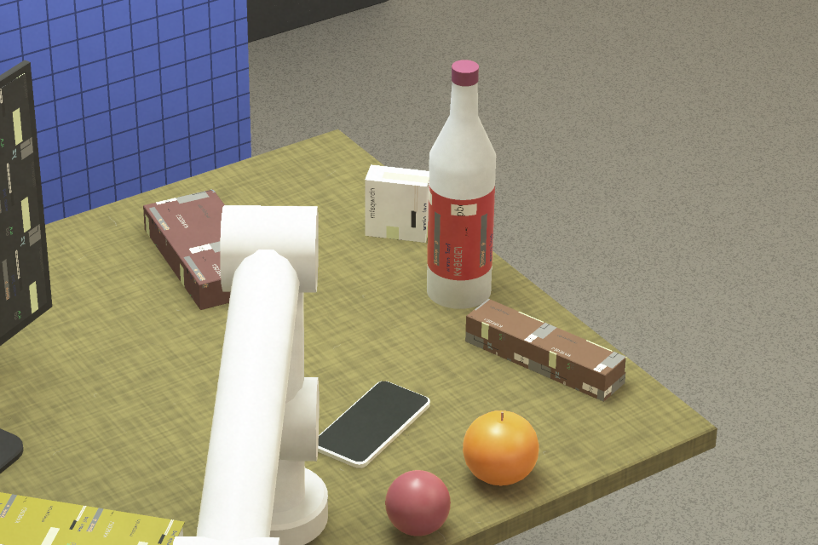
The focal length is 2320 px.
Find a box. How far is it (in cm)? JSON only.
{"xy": [396, 203], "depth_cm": 280.5}
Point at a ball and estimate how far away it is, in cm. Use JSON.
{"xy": [417, 502], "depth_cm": 233.2}
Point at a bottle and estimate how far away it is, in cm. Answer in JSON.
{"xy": [461, 200], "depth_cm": 262.9}
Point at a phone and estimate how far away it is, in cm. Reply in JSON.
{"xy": [371, 424], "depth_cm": 251.4}
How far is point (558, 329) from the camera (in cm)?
261.5
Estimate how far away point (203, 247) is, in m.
2.748
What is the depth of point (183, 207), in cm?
282.1
